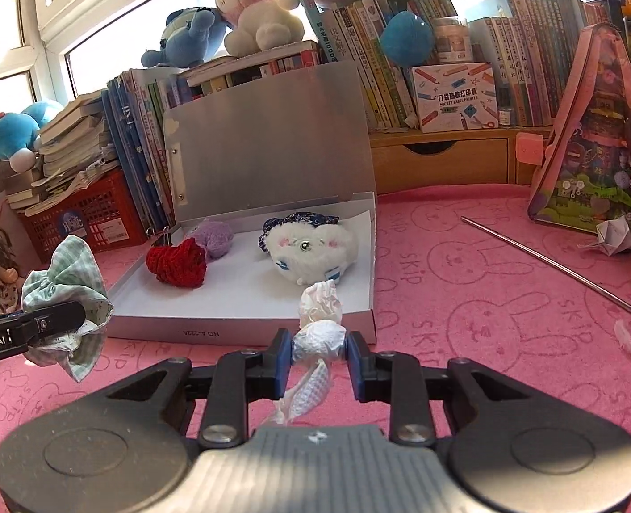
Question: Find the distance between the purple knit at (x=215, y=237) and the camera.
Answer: In this image, the depth of the purple knit at (x=215, y=237) is roughly 16.4in.

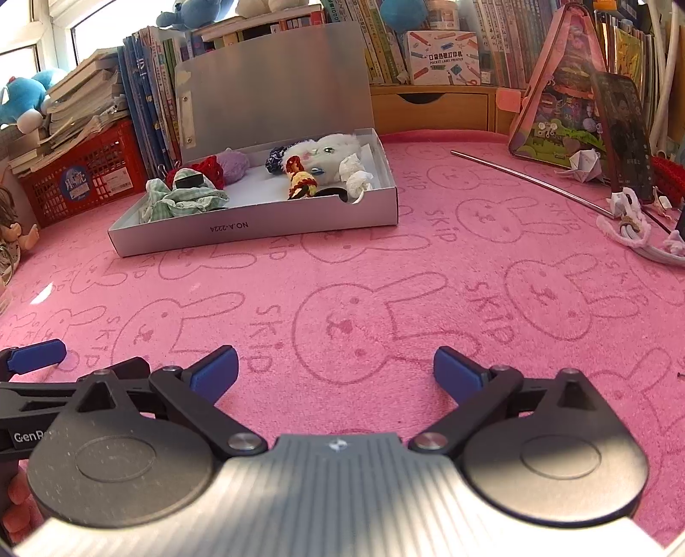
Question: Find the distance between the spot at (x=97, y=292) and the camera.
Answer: In this image, the depth of the spot at (x=97, y=292) is roughly 9.7in.

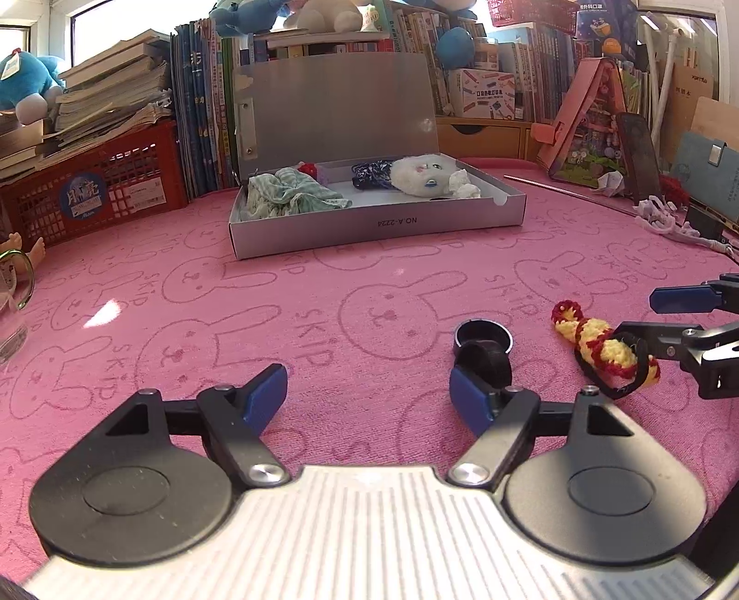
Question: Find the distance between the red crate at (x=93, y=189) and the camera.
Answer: In this image, the depth of the red crate at (x=93, y=189) is roughly 15.9in.

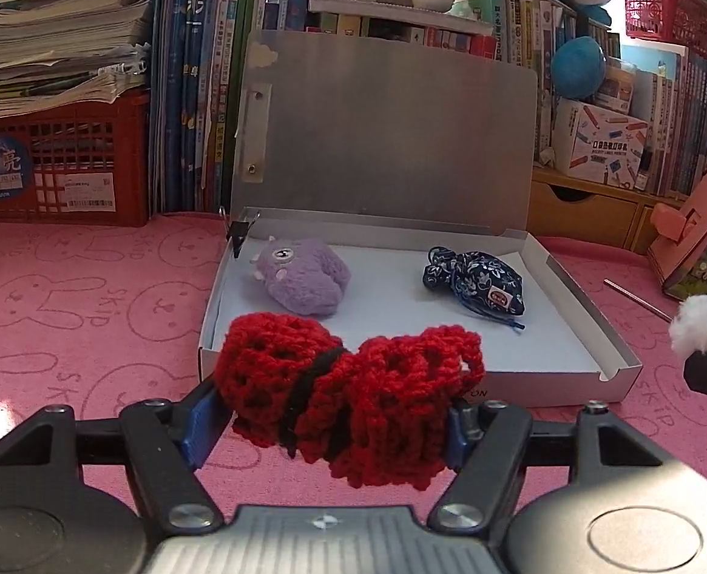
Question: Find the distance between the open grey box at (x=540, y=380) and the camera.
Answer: In this image, the depth of the open grey box at (x=540, y=380) is roughly 10.2in.

